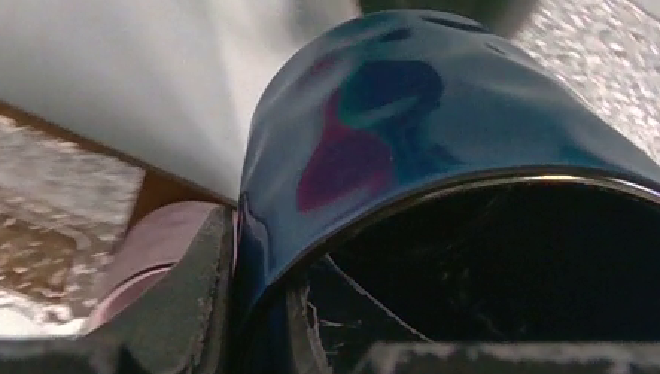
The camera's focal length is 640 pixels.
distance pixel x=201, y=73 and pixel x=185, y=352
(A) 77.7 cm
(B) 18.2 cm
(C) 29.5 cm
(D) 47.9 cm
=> (C)
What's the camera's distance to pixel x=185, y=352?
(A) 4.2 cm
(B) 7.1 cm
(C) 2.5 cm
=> (B)
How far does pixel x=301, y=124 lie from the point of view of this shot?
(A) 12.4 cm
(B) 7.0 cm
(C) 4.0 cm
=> (A)
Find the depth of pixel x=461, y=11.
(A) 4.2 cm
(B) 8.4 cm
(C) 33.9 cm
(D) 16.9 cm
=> (C)
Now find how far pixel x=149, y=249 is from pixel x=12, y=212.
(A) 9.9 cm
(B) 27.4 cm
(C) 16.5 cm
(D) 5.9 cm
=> (D)
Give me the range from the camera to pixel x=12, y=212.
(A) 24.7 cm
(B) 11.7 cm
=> (A)
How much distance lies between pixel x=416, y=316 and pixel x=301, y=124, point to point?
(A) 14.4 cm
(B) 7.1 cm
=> (B)
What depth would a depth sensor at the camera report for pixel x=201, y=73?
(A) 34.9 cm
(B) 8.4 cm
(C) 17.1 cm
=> (A)
